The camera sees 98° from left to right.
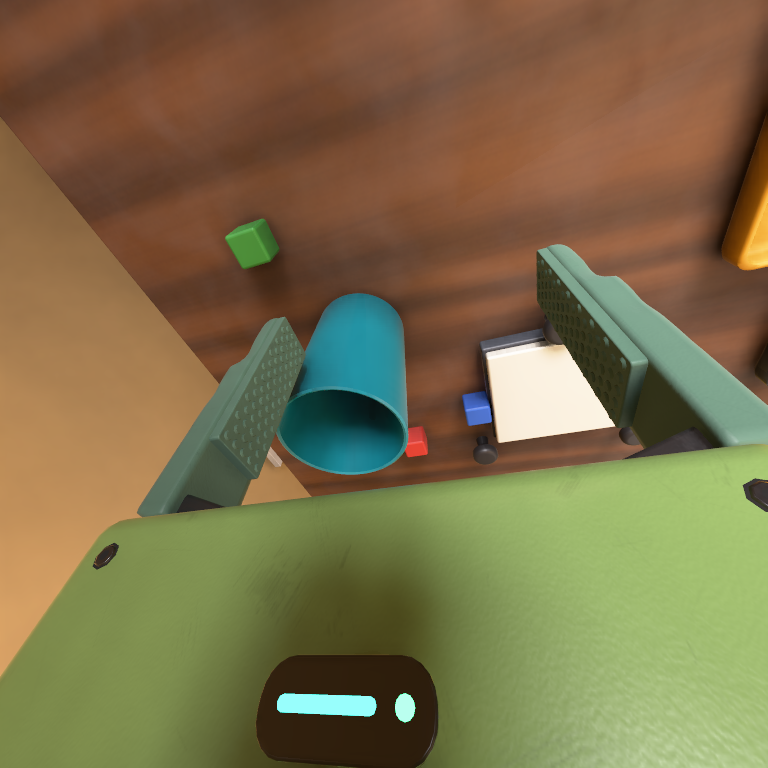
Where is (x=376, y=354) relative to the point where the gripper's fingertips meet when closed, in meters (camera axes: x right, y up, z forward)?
(-0.013, -0.017, 0.032)

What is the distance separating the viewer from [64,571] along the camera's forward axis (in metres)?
0.441

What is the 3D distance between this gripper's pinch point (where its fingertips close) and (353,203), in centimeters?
8.9

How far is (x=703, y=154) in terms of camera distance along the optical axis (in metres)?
0.167

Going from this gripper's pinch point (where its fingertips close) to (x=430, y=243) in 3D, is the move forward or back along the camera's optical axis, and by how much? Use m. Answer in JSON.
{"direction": "forward", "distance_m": 0.059}

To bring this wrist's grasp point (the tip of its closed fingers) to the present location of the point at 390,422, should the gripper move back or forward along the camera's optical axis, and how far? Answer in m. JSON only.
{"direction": "forward", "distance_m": 0.060}

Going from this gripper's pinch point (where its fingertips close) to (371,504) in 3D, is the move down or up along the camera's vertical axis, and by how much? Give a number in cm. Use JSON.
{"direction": "down", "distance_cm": 5.0}

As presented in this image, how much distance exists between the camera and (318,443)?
198mm

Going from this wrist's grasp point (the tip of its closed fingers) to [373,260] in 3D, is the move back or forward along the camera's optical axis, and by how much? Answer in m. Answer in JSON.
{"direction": "forward", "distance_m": 0.068}

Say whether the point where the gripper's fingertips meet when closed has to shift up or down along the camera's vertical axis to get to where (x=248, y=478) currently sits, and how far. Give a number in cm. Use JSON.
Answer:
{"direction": "down", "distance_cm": 6.3}

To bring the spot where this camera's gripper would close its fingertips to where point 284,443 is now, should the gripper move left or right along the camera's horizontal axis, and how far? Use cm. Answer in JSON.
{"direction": "left", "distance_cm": 6.2}

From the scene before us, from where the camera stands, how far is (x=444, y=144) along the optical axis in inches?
6.67

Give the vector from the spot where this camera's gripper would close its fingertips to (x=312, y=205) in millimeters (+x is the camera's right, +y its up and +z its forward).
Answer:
(-51, 71, 49)

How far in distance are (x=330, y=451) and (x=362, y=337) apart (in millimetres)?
71

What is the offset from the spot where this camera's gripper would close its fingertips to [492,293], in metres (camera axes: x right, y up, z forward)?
(0.063, 0.028, 0.078)

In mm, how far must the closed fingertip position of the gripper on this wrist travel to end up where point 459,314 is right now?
101

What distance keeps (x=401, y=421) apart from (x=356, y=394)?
83 millimetres

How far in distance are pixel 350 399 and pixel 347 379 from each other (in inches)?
3.24

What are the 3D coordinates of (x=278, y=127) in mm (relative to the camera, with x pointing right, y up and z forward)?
(-53, 130, 168)

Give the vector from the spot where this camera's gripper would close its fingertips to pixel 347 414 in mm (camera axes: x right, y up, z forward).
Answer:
(-34, -52, 80)
